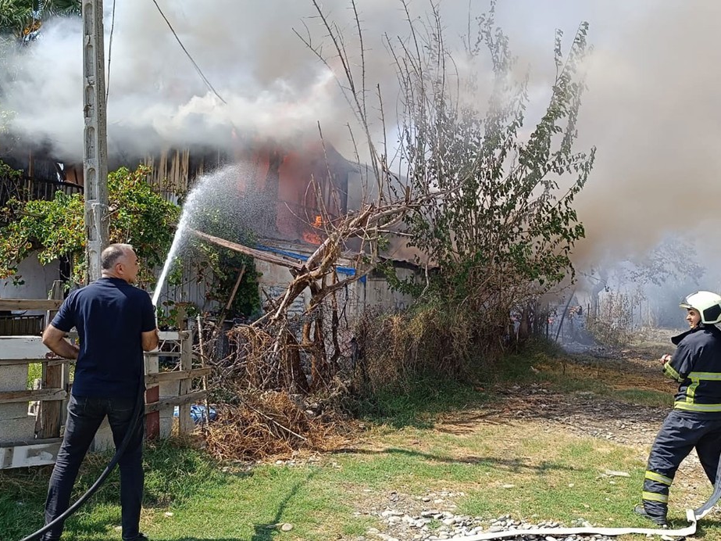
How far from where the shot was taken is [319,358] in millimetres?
7644

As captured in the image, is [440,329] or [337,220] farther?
[440,329]

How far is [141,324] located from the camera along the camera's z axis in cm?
372

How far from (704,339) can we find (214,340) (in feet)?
16.1

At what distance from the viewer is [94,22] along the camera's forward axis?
5017 mm

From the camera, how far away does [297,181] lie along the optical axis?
15178 millimetres

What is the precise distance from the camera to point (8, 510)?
4105 mm

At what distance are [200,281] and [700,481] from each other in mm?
8734

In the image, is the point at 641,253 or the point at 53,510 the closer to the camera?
the point at 53,510

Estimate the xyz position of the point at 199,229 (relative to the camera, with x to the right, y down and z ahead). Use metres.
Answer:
(-2.74, -0.70, 11.10)

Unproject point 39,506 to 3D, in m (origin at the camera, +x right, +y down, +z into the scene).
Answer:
(-2.06, 1.51, 4.22)

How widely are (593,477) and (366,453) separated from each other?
2.13 m

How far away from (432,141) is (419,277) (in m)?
3.97

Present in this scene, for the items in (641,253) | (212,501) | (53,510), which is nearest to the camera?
(53,510)

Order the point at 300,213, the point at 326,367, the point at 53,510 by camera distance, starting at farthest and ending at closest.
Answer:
the point at 300,213
the point at 326,367
the point at 53,510

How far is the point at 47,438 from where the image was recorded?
4.65m

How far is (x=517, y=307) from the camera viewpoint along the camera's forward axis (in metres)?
14.6

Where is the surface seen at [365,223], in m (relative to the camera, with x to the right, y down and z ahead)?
(0.06, -0.59, 8.02)

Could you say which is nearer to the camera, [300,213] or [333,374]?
[333,374]

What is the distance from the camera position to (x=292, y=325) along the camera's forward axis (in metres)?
7.50

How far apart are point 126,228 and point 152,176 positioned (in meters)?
3.93

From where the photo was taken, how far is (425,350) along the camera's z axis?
31.6 ft

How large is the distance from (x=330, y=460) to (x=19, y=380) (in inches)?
108
